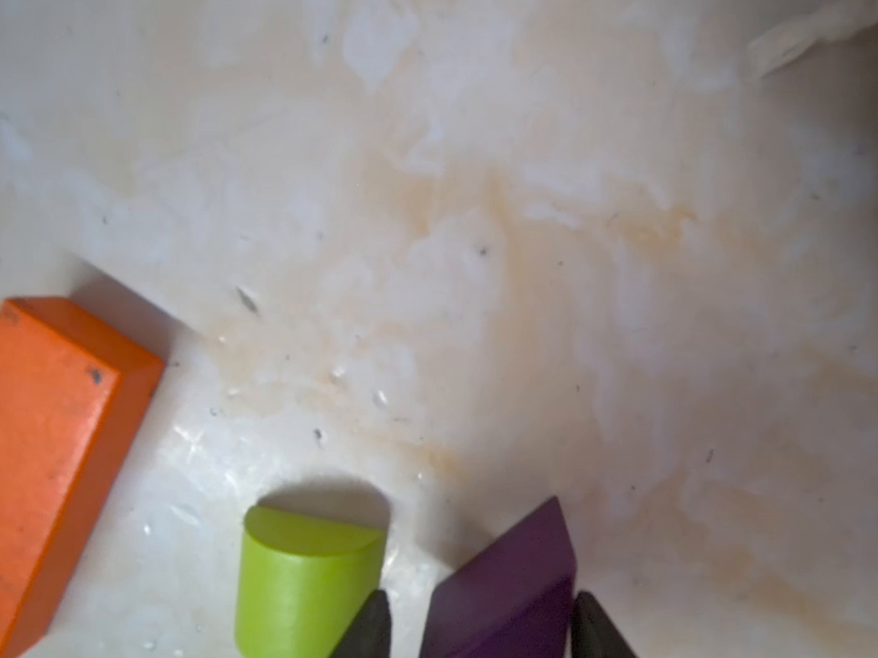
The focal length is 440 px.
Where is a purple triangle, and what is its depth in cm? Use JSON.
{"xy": [499, 608], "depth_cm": 9.1}
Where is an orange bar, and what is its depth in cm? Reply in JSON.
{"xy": [64, 382], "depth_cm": 9.8}
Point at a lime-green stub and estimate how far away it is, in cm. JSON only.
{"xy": [310, 562], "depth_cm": 10.0}
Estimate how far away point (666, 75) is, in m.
0.098
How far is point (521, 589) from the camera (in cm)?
9.1
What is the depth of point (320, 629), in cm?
10.4
